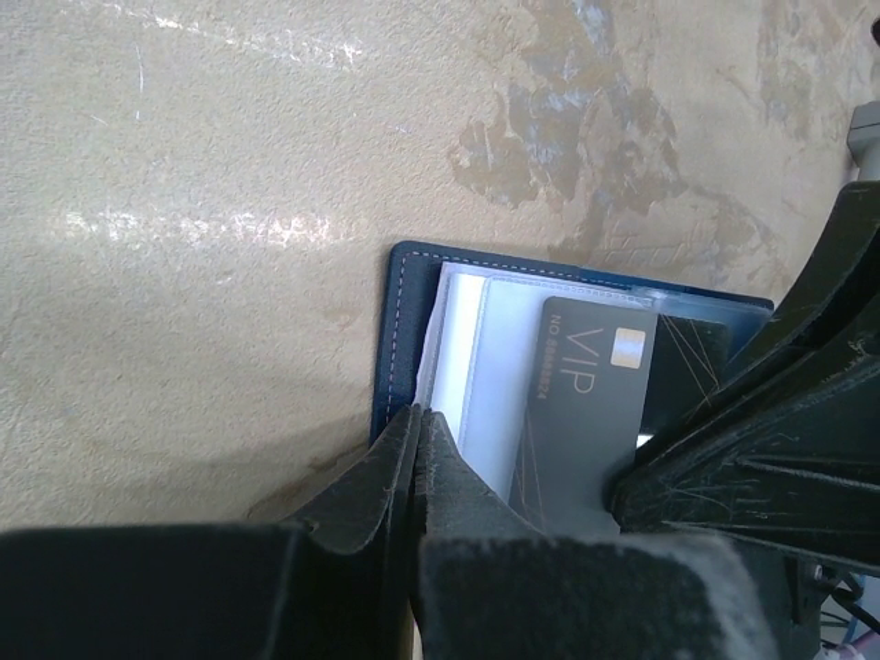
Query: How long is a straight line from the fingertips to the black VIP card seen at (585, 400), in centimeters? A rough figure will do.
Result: 5
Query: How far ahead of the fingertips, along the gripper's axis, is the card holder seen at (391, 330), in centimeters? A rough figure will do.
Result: 2
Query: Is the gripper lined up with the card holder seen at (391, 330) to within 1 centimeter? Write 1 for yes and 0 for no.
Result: 0
